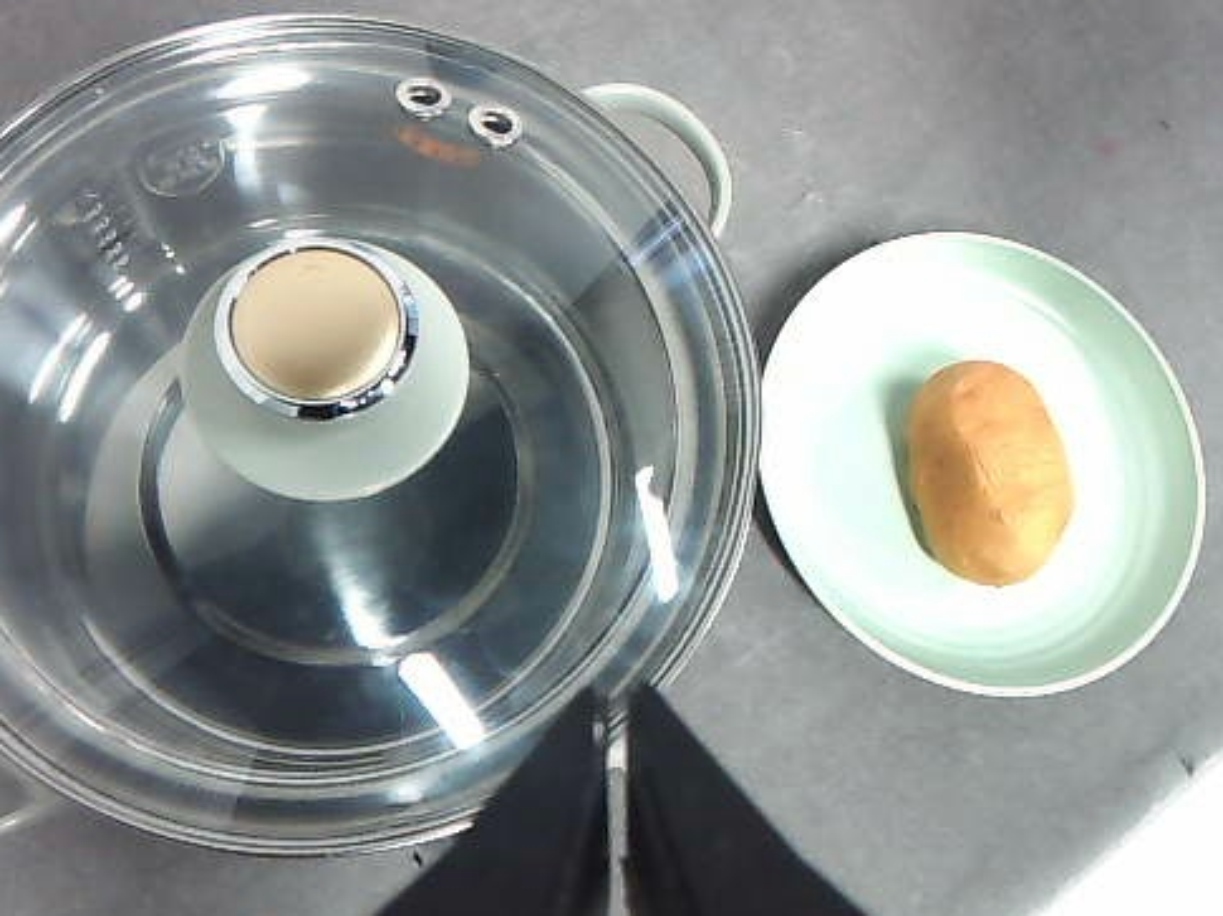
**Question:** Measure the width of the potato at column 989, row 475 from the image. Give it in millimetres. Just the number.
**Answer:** 62

